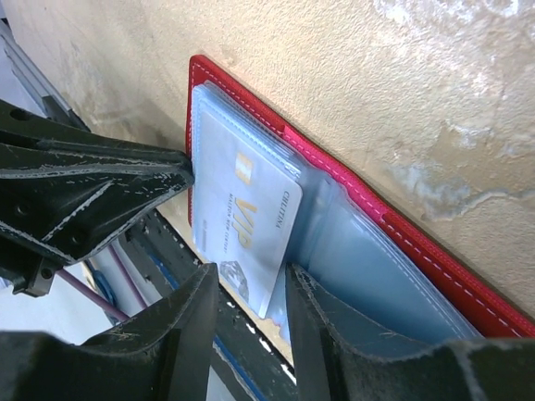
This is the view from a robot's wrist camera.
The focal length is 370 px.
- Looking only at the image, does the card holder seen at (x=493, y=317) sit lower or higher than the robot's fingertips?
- In the image, the card holder seen at (x=493, y=317) appears lower than the robot's fingertips.
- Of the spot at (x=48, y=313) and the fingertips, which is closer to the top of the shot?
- The fingertips are closer to the top edge than the spot at (x=48, y=313).
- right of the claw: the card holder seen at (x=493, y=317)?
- Yes.
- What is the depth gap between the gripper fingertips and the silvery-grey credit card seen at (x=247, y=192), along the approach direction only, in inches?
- 0.7 inches or so.
